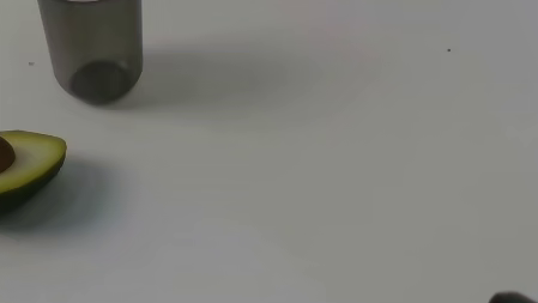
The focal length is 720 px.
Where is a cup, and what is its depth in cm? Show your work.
Pixel: (88, 18)
Edge pixels: (42, 23), (141, 20)
Apparent size = sqrt((141 - 42)^2 + (23 - 20)^2) = 99 px
Real size ≈ 6.5 cm
Distance from the camera = focal length * real size / apparent size = 720 * 6.5 / 99 = 47.3 cm
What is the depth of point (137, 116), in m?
0.501
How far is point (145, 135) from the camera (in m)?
0.490
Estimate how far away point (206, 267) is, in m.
0.421
